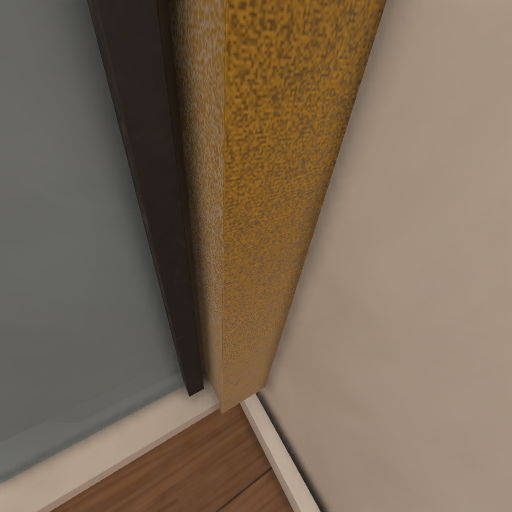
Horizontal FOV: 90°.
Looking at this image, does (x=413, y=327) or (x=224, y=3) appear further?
(x=413, y=327)

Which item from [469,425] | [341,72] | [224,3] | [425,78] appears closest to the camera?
[224,3]

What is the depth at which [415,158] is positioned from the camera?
0.26 metres

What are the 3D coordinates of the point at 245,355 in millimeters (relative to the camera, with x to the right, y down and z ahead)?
(-26, 242, 616)

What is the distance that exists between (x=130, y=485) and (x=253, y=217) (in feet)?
3.31

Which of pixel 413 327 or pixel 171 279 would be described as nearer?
pixel 413 327

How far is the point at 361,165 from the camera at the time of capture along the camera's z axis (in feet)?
1.04

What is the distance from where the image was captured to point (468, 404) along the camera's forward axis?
0.952 feet

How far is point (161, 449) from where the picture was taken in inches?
35.00

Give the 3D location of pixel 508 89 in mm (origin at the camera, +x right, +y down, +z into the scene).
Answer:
(191, -126, 192)

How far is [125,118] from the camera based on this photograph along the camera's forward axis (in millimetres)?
259

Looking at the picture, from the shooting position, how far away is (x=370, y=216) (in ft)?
1.07

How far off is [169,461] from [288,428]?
0.43m

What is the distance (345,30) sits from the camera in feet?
0.78

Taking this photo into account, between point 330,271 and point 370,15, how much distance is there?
1.032ft

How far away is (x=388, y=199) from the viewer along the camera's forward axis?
11.78 inches

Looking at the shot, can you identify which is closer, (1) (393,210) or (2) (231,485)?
(1) (393,210)

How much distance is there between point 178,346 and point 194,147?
0.45 meters

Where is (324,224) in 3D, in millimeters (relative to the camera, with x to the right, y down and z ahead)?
(109, -50, 403)

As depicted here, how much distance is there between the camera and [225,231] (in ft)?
1.05

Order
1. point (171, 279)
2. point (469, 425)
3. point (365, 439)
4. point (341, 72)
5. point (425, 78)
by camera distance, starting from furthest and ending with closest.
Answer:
point (365, 439) > point (171, 279) > point (469, 425) > point (341, 72) > point (425, 78)

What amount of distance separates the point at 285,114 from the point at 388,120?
0.11 meters

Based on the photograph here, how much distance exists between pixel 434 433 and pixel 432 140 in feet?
1.22
